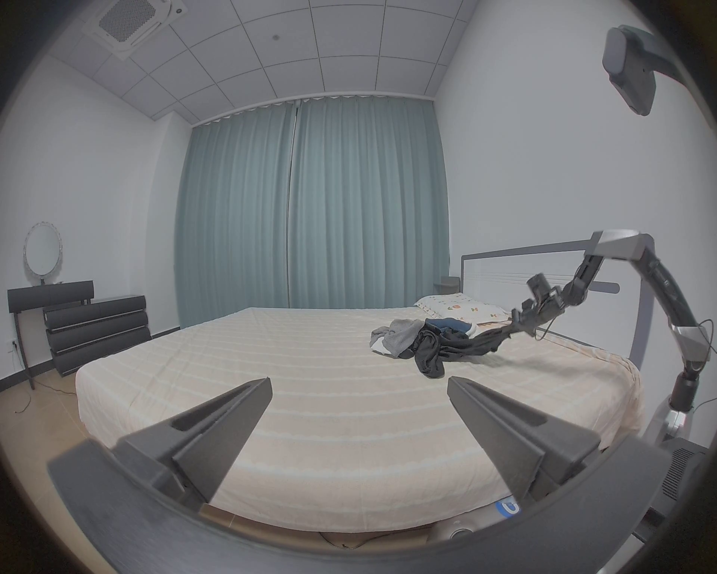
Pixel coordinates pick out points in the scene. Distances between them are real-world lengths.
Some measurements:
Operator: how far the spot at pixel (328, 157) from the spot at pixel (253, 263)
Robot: 1387 millimeters
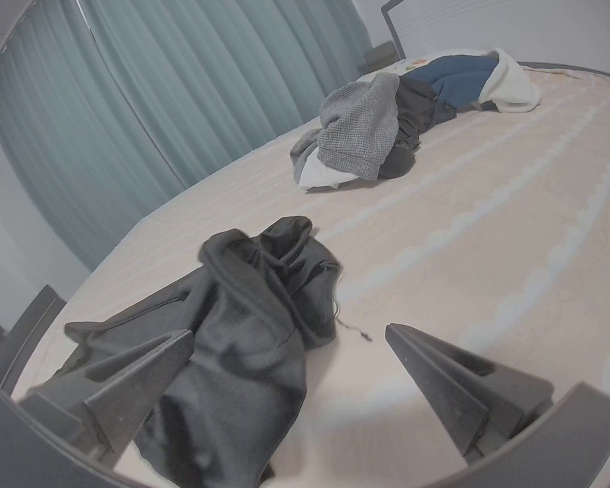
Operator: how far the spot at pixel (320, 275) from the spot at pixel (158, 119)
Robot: 1607 millimeters
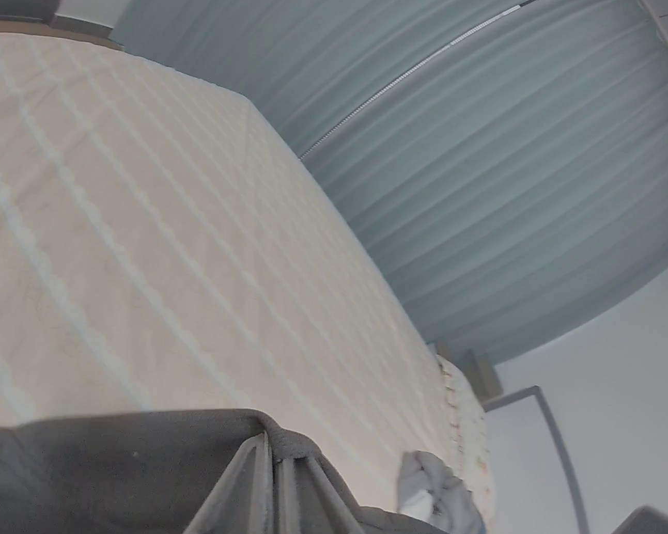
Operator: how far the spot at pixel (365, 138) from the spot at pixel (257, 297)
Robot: 1167 millimeters
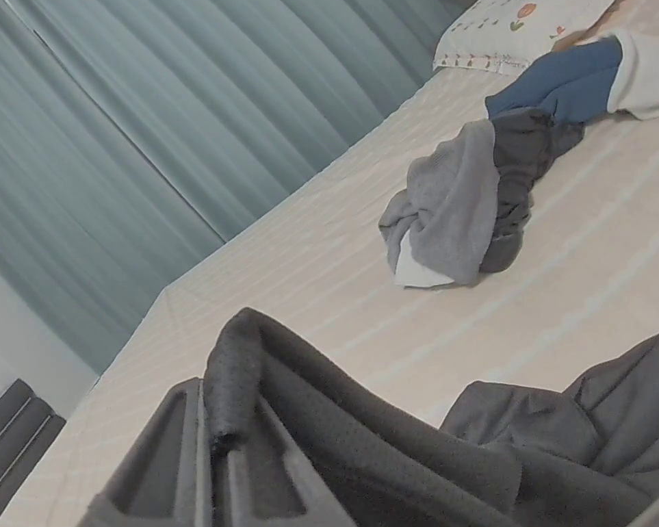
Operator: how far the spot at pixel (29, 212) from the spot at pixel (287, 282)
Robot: 1969 millimeters
